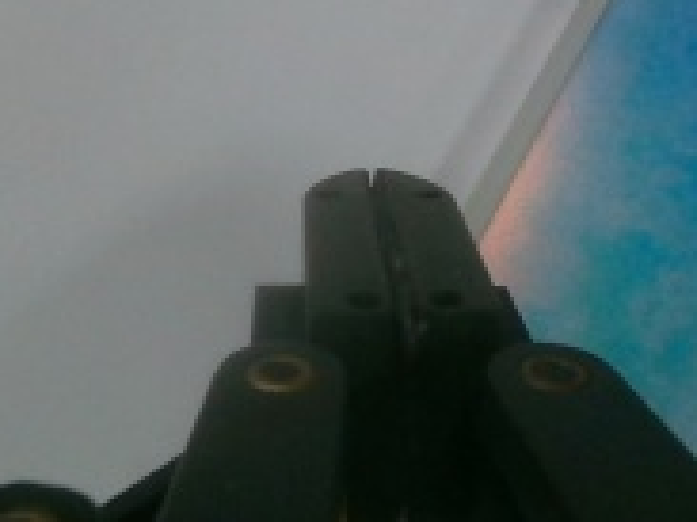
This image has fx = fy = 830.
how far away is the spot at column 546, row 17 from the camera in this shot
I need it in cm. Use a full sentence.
In camera coordinates, the spot at column 546, row 17 has a depth of 14.0 centimeters.
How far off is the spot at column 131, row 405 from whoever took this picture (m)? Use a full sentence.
The spot at column 131, row 405 is at a depth of 0.118 meters.
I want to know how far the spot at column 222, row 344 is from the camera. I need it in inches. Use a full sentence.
The spot at column 222, row 344 is at a depth of 4.8 inches.
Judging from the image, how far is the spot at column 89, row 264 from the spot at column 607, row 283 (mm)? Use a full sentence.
The distance of the spot at column 89, row 264 from the spot at column 607, row 283 is about 78 millimeters.
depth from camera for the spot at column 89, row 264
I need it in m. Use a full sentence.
The camera sees the spot at column 89, row 264 at a depth of 0.123 meters.
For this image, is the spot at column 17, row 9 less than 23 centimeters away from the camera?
Yes
